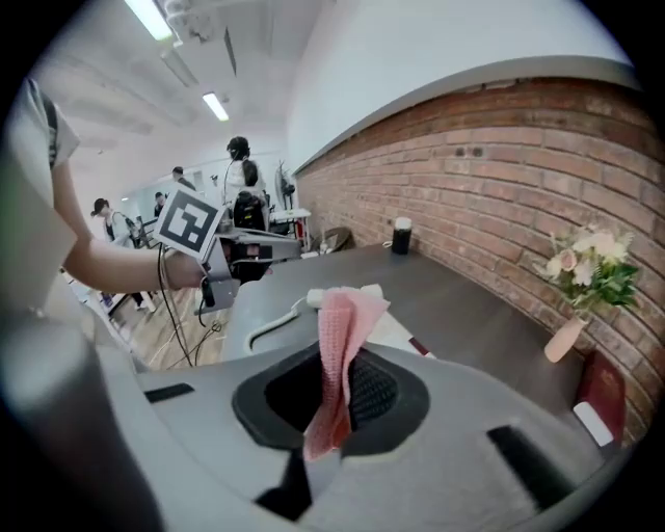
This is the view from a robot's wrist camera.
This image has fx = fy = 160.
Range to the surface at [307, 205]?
about 3.124m
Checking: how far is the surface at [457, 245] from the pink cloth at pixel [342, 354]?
about 0.662m
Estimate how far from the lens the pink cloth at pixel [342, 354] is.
about 0.086m
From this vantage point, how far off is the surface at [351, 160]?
about 1.141m
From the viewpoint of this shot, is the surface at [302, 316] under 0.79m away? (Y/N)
Y
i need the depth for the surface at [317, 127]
about 1.300m
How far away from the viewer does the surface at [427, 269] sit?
about 0.569m
